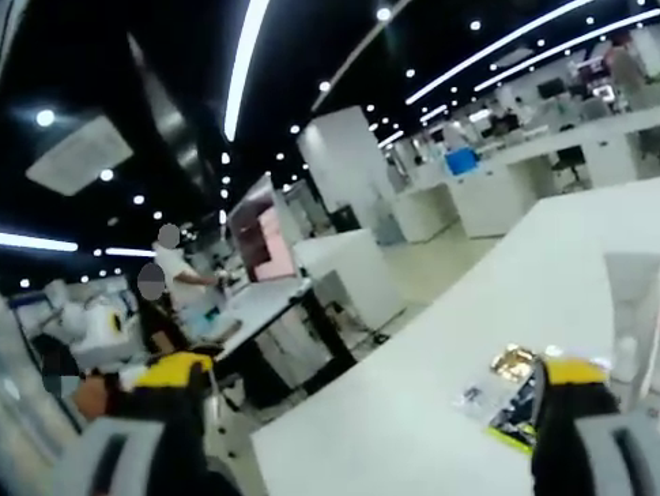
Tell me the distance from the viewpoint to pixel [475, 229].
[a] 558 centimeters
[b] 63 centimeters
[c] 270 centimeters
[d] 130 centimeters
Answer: c
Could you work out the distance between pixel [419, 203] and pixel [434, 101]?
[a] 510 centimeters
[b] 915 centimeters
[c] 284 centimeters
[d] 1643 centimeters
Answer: c
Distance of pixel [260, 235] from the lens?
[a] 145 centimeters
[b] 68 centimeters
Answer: b
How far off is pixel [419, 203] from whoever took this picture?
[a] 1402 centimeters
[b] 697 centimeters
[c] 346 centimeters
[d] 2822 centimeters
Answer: c
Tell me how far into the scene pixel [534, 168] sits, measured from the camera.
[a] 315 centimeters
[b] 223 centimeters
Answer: b
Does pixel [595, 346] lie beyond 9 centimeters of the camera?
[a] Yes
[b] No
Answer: a
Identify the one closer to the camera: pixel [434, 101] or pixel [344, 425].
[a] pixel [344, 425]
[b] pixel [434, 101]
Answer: a
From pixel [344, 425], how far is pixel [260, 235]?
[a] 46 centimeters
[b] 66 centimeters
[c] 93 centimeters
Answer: a
